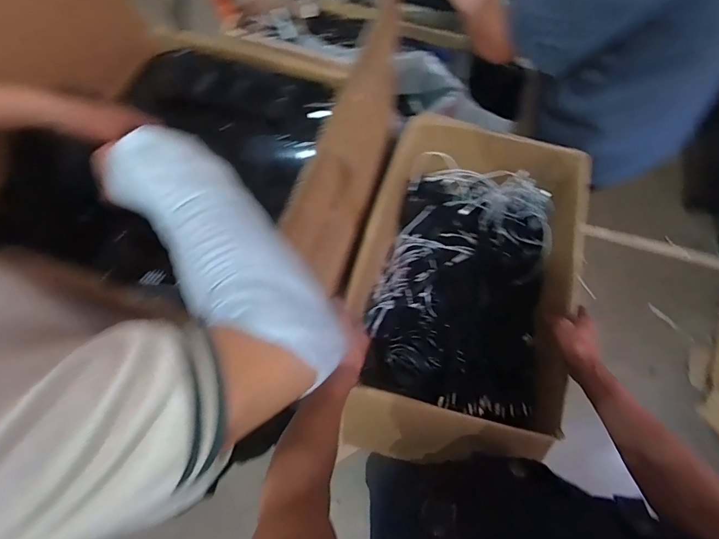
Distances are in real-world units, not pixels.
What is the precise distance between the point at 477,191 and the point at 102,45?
0.82m

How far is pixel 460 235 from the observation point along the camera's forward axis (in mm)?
923

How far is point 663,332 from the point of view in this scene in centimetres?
153.1

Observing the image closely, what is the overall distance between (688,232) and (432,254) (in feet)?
4.85

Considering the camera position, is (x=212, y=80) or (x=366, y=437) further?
(x=212, y=80)

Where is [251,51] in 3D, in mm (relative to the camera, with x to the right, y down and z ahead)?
(-219, -448, 863)

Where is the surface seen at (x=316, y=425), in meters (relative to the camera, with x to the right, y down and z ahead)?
(-0.046, 0.173, 0.462)

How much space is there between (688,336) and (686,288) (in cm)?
18.4

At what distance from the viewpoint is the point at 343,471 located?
4.383ft

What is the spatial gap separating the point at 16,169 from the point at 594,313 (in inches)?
68.03

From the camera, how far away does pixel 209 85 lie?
83.5cm

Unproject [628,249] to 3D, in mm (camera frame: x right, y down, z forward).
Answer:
(1048, -76, 1542)

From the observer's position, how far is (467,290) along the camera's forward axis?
86.2cm

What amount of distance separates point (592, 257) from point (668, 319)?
0.38m

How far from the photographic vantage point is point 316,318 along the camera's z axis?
1.086 ft

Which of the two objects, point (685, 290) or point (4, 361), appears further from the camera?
point (685, 290)

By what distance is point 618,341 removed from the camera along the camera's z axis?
5.089 feet

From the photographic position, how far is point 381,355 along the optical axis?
80.4 cm

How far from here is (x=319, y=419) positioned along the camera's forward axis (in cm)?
47.5

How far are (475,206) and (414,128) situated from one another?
227 millimetres

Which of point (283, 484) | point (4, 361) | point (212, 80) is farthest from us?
point (212, 80)

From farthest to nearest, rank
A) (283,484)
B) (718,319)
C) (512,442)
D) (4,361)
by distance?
(718,319) → (512,442) → (283,484) → (4,361)

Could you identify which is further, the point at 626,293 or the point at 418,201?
the point at 626,293
